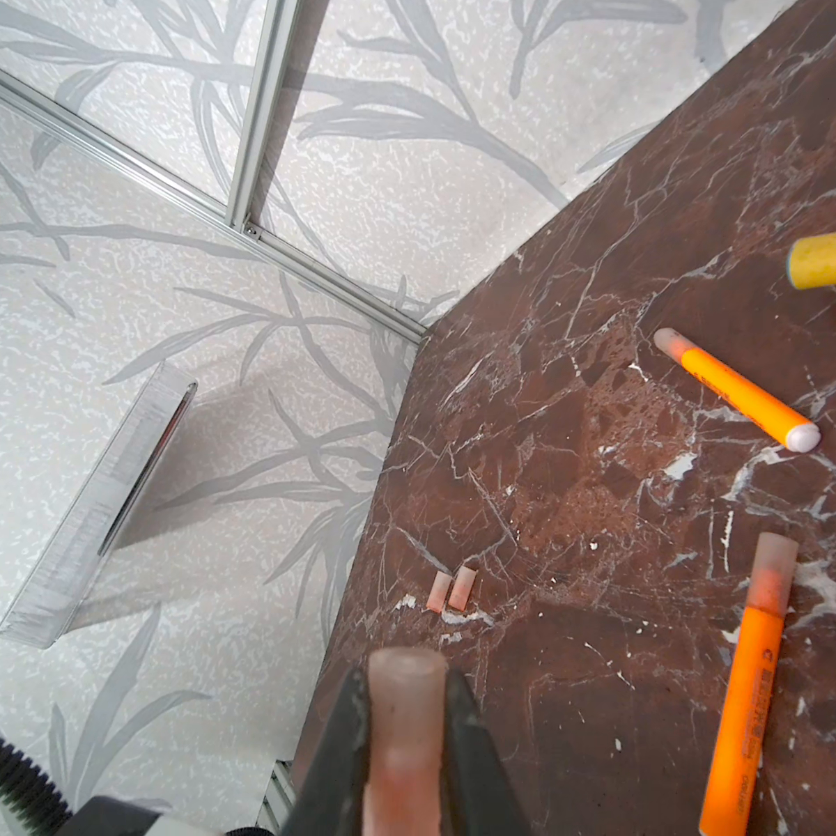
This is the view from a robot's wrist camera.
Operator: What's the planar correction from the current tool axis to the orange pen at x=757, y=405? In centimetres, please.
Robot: 20.1cm right, 2.1cm down
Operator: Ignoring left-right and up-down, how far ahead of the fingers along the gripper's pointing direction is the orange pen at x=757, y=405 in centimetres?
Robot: ~17.1cm
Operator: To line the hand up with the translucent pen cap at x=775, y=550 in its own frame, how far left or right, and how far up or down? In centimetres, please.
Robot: 18.3cm right, 6.5cm down
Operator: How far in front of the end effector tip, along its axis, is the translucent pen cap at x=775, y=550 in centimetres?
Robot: ~11.1cm
